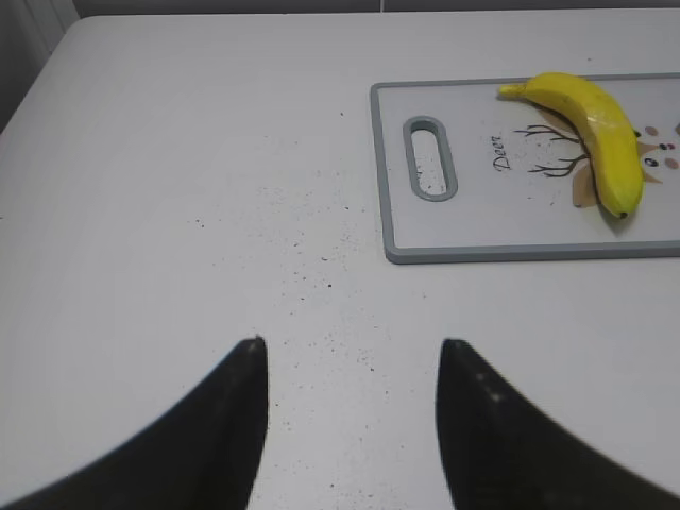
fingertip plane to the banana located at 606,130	0.34 m
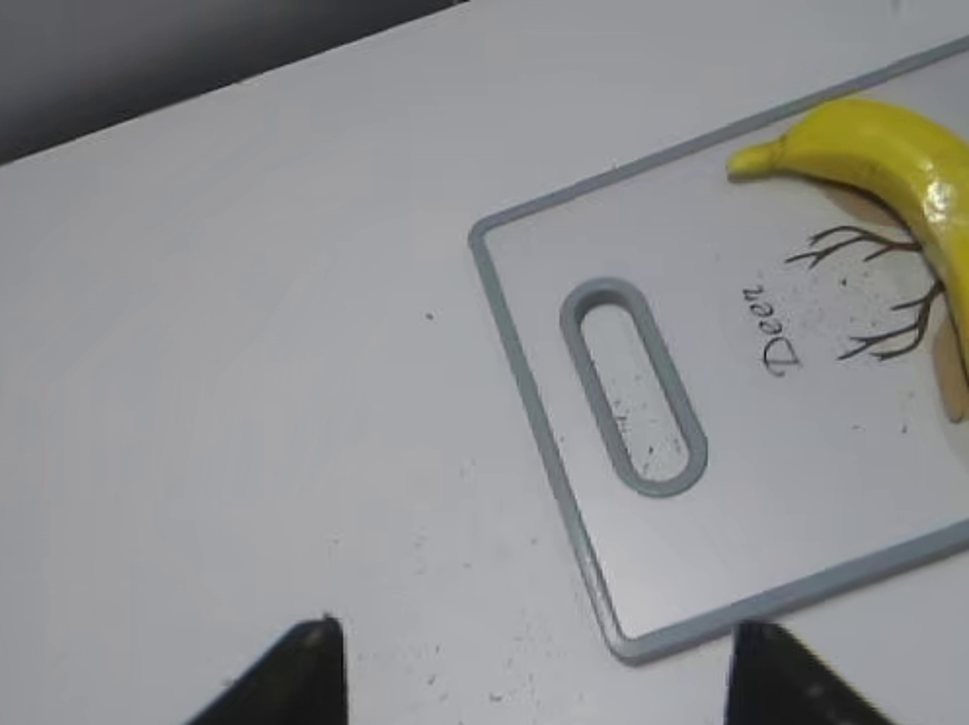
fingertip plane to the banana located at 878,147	0.32 m
